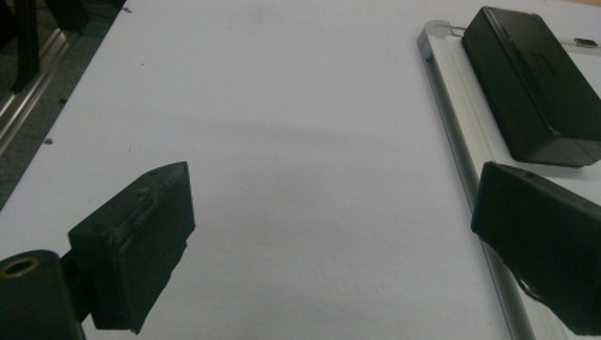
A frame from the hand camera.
Measure pixel <428, 211> to pixel <391, 245>, straight line. Measure in cm.
around 3.2 centimetres
Which is the more distant of pixel <238, 26> and pixel <288, 233>?
pixel <238, 26>
If you stretched a string from pixel <288, 233> straight to pixel <296, 302>, how long would it be, in cm?
around 3.2 centimetres
what depth is pixel <391, 245> at
Measure in cm.
around 15.2 centimetres
At what distance from the camera does pixel <206, 200> appear, in cm?
around 15.2 centimetres
Tell me: pixel <428, 211> or pixel <296, 302>, which is nearer the camera?
pixel <296, 302>
